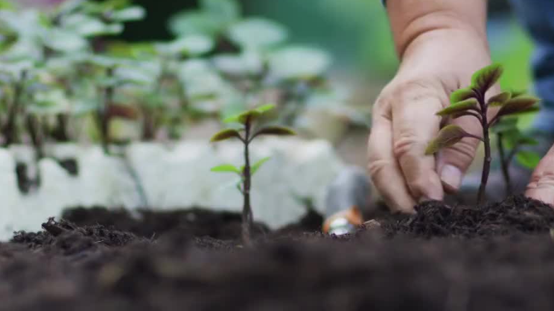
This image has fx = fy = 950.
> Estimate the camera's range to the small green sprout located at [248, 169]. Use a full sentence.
Judging by eye, the small green sprout located at [248, 169] is 63.1 centimetres from the camera.
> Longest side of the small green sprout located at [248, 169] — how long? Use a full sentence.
Lengthwise, the small green sprout located at [248, 169] comes in at around 9.0 centimetres.
